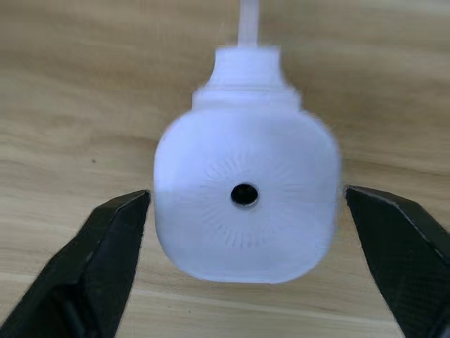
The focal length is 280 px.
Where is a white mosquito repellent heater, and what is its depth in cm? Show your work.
Position in the image: (247, 165)
Edge pixels: (160, 141), (334, 141)
Span in the image = 334 - 160 = 174 px
Physical span ≈ 5.5 cm
Depth = focal length * physical span / span in the image = 280 * 5.5 / 174 = 8.9 cm
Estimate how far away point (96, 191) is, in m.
0.12
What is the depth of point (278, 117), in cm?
8.3
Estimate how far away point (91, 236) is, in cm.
6.5
